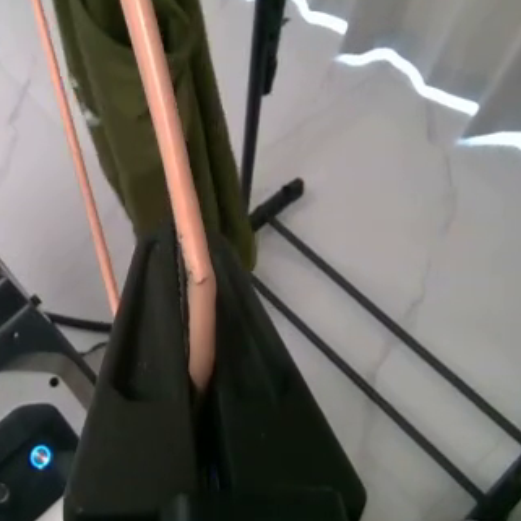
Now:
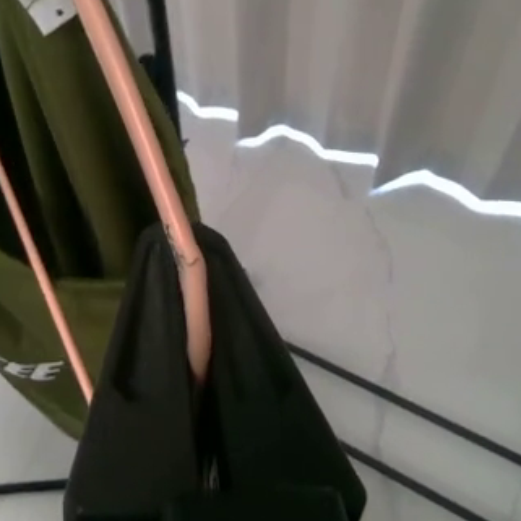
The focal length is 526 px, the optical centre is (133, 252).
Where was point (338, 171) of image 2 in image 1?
[431, 111]
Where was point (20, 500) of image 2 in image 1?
hidden
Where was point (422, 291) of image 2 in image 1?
[472, 250]
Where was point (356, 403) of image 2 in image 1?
[367, 331]
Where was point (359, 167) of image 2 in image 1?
[455, 113]
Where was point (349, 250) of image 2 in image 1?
[413, 192]
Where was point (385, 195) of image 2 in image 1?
[472, 148]
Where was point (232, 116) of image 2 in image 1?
[341, 28]
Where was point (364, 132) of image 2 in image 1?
[472, 79]
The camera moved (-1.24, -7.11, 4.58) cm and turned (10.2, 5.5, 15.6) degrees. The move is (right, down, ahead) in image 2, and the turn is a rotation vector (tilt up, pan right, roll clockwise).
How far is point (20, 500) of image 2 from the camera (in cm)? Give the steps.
In image 1: hidden, so can't triangulate
Depth by eye ≈ 108.4 cm
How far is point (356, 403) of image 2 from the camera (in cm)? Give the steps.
In image 1: (367, 331)
Lens distortion: small
Without the rotation = (367, 331) rotated by (-10.2, -5.5, -15.6) degrees = (341, 364)
Disparity in y = 364 − 403 = -39 px
Pixels from centre = 364 − 252 = 112 px
Depth = (focal length × move down − pixels from centre × move ahead) ÷ disparity = (526 × (-7.11) − 112 × 4.58) ÷ (-39) = (-3739.86 − 512.96) ÷ (-39) = -4252.82 ÷ (-39) = 109.0 cm
